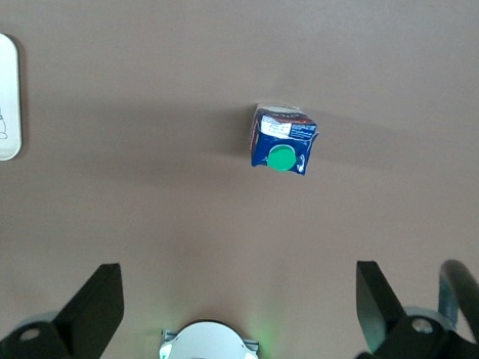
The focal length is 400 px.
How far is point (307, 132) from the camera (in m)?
0.467
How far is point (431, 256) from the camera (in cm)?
70.9
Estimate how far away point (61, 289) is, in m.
0.743
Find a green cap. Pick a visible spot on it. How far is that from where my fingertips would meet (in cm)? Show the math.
Where the fingertips would meet: pixel (239, 268), depth ≈ 16.4 cm
Green cap: pixel (281, 159), depth ≈ 46.8 cm
Forward = object depth − fingertip depth = 46.8 − 16.4 = 30.4 cm
Right of the fingertips ≈ 3.0 cm
Down from the fingertips ≈ -1.9 cm
Total distance = √(forward² + right² + down²) = √(30.4² + 3.0² + (-1.9)²) = 30.6 cm
